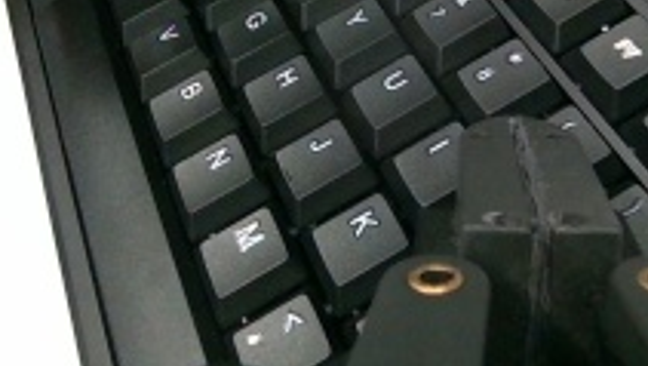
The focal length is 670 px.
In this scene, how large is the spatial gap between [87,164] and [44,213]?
0.026 meters

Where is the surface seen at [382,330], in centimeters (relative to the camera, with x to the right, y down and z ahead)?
(0.6, 1.4, 6.4)

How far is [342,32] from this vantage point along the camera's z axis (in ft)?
0.457

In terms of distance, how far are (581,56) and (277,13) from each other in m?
0.067

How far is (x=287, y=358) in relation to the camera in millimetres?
113

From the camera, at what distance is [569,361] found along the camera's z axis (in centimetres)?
7.6

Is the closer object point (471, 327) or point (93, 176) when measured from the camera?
point (471, 327)

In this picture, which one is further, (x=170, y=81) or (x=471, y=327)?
(x=170, y=81)

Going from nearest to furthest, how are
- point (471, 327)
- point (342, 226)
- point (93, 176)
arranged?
point (471, 327) → point (342, 226) → point (93, 176)

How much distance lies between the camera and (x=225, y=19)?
0.504ft

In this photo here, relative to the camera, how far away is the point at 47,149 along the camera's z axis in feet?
0.517

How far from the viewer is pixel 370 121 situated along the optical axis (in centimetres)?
12.8

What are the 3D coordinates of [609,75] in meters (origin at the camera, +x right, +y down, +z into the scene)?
(0.052, -0.019, 0.113)

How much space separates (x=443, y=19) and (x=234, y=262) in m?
0.062

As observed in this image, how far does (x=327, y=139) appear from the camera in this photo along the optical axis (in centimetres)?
12.9

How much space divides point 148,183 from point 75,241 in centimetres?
1.8

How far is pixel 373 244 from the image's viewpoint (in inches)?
4.60

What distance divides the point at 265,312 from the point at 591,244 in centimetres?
6.5

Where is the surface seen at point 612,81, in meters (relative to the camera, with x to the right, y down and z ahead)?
(0.052, -0.018, 0.112)

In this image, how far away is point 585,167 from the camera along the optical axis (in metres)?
0.082

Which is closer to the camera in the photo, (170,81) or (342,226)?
(342,226)

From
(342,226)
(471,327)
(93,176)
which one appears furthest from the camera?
(93,176)

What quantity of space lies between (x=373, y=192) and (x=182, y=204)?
38mm
